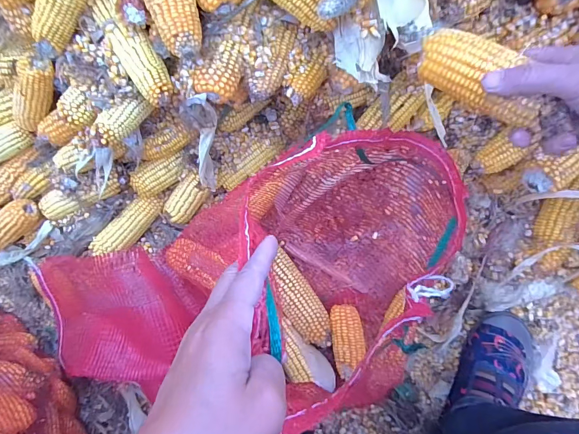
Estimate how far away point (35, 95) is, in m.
0.472
